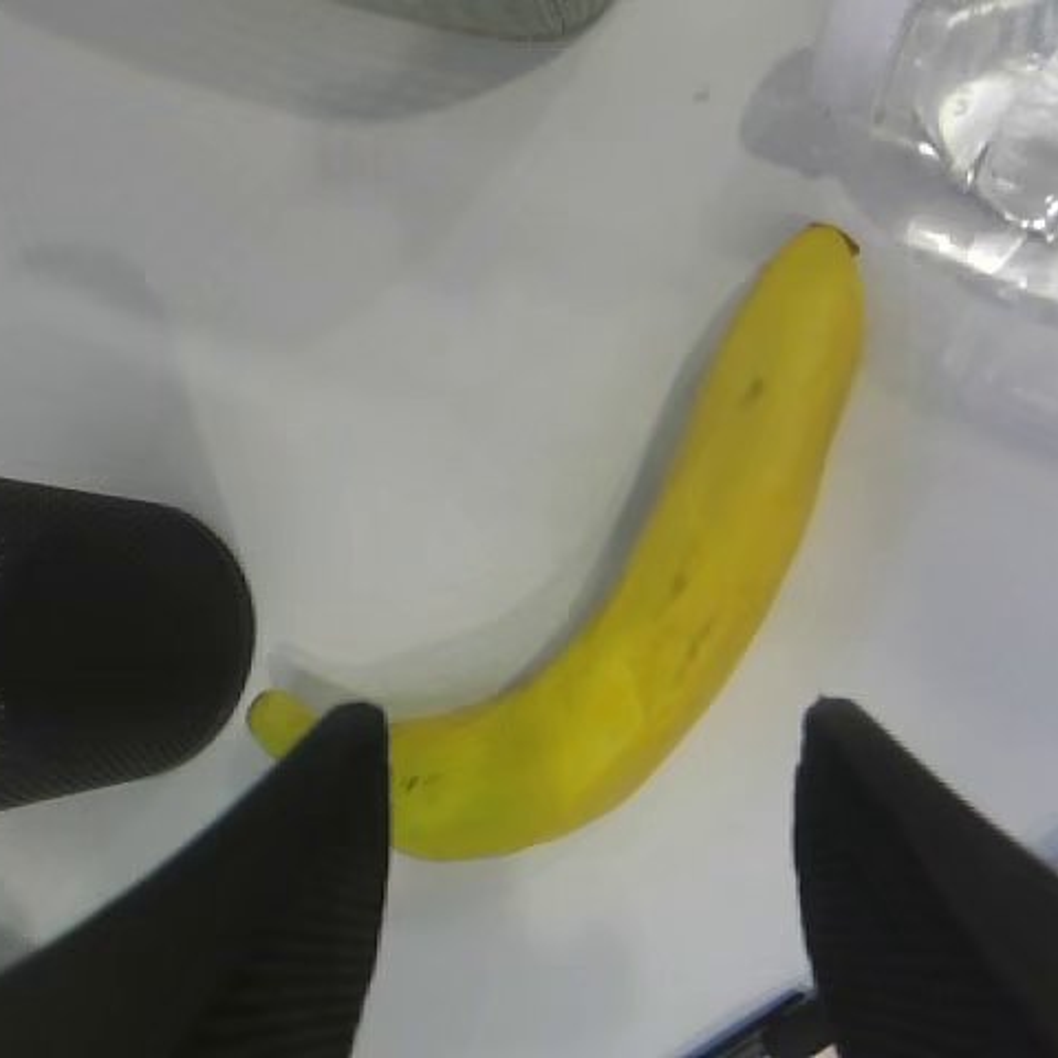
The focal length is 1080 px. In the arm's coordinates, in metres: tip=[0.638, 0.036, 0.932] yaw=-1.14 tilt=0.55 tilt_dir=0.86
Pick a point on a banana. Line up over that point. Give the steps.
Banana: pixel (713, 574)
Spot straight below the gripper: (739, 700)
Offset right in the image: about -0.001 m
Offset up in the image: about 0.029 m
Image right, in the arm's axes = (cos(yaw), sin(yaw)) = (cos(-1.14), sin(-1.14)) = (0.418, -0.909)
Image up, in the arm's axes = (-sin(yaw), cos(yaw)) = (0.909, 0.418)
Move = offset right * image right + offset up * image up = -0.001 * (0.418, -0.909) + 0.029 * (0.909, 0.418) = (0.026, 0.013) m
Target = tip + move = (0.638, 0.036) + (0.026, 0.013) = (0.664, 0.049) m
Distance to move = sqrt(0.026^2 + 0.013^2) = 0.029 m
Lined up before moving (within 0.02 m)? 0.029 >= 0.02, so no
